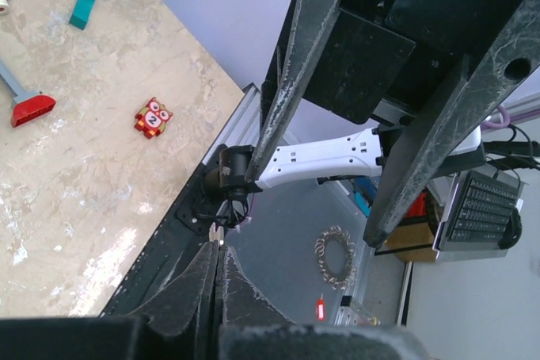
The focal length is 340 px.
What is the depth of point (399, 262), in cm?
279.4
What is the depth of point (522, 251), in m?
2.256
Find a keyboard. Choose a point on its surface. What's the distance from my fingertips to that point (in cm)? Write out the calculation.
Where the fingertips would meet: at (218, 248), depth ≈ 14.8 cm
Keyboard: at (487, 199), depth ≈ 64.8 cm
Ahead = object depth - fingertip depth = 64.8 - 14.8 = 50.0 cm
Right of the fingertips ≈ 48.9 cm
Down from the fingertips ≈ -1.1 cm
Distance = √(ahead² + right² + down²) = √(50.0² + 48.9² + (-1.1)²) = 69.9 cm
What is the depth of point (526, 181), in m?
2.537
